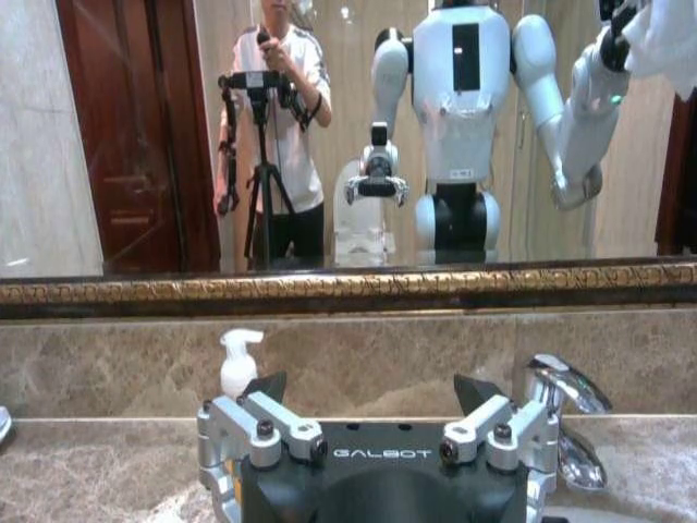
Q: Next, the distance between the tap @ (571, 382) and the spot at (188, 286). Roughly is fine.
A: about 48 cm
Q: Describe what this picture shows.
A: A robot gripper is held over a marble washbasin counter with a chrome tap and a white pump bottle, while a mirror behind reflects a white robot and a person standing by a tripod.
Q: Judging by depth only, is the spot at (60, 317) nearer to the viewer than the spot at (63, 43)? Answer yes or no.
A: yes
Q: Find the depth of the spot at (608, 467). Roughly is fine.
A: about 43 cm
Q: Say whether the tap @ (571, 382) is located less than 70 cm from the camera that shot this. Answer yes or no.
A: yes
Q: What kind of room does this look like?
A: A bathroom
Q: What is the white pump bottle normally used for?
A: Dispensing liquid or foam soap
